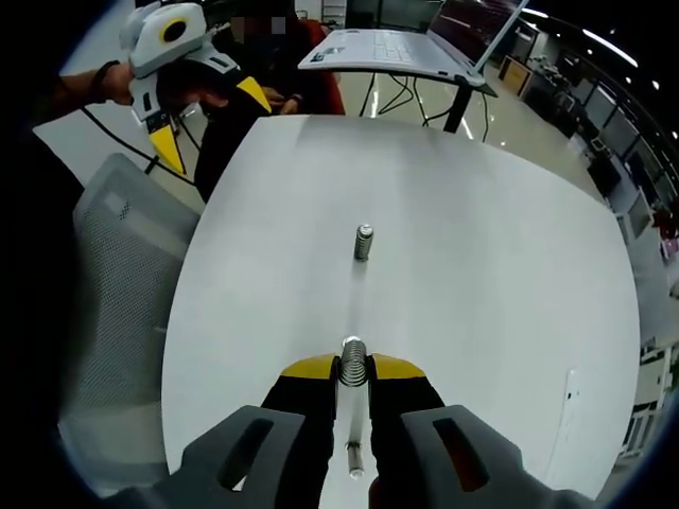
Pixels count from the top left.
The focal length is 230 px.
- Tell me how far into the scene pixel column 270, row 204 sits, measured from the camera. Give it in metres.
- ~0.277 meters.
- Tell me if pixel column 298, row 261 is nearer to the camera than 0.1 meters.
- Nope.
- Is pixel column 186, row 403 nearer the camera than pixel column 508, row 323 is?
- Yep.
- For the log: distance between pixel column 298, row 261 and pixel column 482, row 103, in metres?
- ~3.250 meters.
